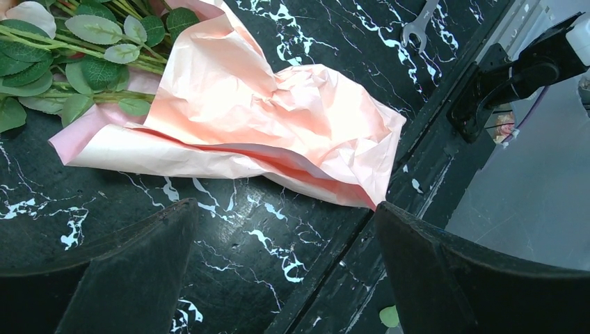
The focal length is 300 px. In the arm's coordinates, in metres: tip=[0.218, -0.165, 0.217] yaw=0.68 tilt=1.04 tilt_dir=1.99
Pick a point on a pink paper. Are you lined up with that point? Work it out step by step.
Pink paper: at (293, 126)
Spot straight below the gripper: (214, 203)
Gap right in the image ≈ 0.070 m
Gap up in the image ≈ 0.081 m
Image right, in the arm's axes = (cos(yaw), sin(yaw)) = (cos(0.68), sin(0.68)) = (0.778, 0.629)
Image up, in the arm's axes = (-sin(yaw), cos(yaw)) = (-0.629, 0.778)
Move = gap right · image right + gap up · image up = 0.070 · (0.778, 0.629) + 0.081 · (-0.629, 0.778) = (0.004, 0.107) m
New position = tip + move = (0.218, -0.165) + (0.004, 0.107) = (0.222, -0.058) m
Distance to move = √(0.004² + 0.107²) = 0.107 m
Lined up (within 0.02 m)? 0.107 ≥ 0.02, so no
